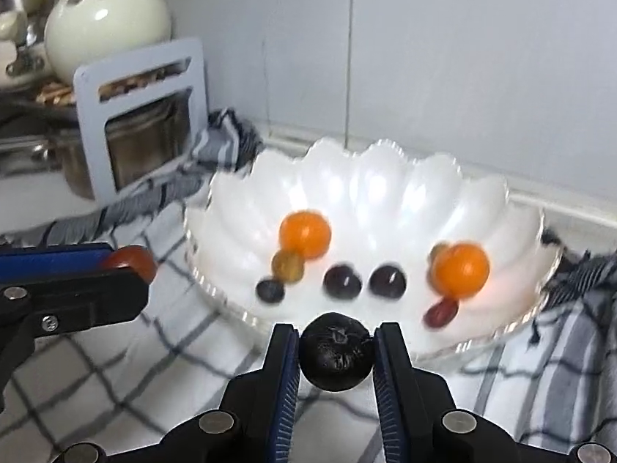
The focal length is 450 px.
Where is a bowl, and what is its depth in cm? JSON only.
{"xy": [511, 215], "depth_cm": 37.5}
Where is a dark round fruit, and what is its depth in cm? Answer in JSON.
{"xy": [337, 351], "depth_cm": 11.6}
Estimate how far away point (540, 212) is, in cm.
34.5
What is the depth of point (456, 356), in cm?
23.1
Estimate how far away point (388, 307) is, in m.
0.34
